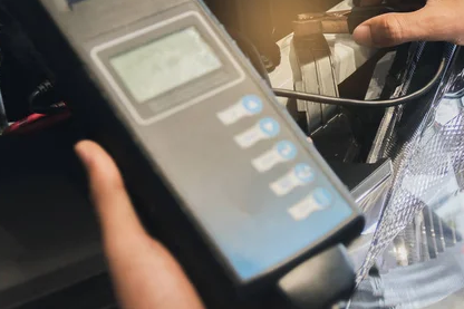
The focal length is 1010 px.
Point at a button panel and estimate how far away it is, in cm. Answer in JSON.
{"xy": [276, 158], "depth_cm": 55.0}
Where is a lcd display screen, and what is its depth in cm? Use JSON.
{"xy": [165, 64], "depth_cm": 56.1}
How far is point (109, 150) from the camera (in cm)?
55.9
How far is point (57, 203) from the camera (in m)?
0.616
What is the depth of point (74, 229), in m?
0.607
